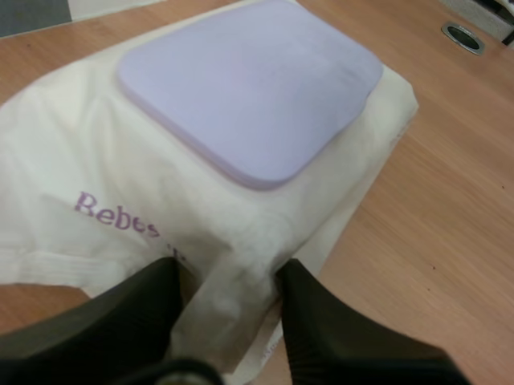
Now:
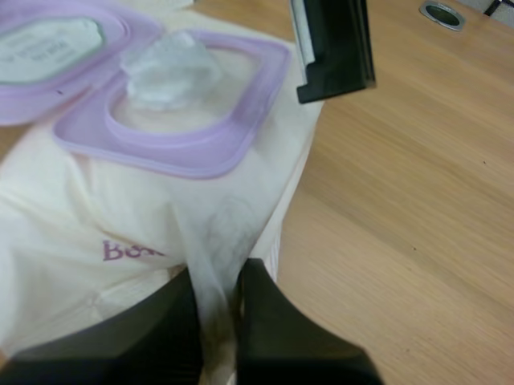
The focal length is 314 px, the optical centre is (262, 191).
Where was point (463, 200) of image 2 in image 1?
[481, 223]
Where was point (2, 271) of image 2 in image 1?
out of view
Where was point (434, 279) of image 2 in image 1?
[453, 302]
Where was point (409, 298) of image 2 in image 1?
[428, 321]
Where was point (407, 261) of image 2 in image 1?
[426, 281]
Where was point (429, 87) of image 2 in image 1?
[449, 105]
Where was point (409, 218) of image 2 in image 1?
[429, 235]
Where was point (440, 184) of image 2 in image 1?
[460, 203]
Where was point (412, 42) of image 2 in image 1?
[434, 59]
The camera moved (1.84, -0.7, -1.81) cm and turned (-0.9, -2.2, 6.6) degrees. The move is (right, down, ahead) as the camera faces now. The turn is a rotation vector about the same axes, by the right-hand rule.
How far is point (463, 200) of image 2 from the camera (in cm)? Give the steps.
In image 1: (481, 223)
Lens distortion: small
Without the rotation = (481, 223) rotated by (0.9, 2.2, -6.6) degrees = (501, 192)
Parallax in x = 501 − 463 = 38 px
Pixels from centre = 501 − 262 = 239 px
Depth = (focal length × move right − pixels from centre × move ahead) / parallax = (314 × 1.84 − 239 × (-1.81)) / 38 = (577.76 − (-432.59)) / 38 = 1010.35 / 38 = 26.6 cm
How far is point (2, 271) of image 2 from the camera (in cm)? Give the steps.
In image 1: out of view, so can't triangulate
Estimated depth ≈ 12.1 cm
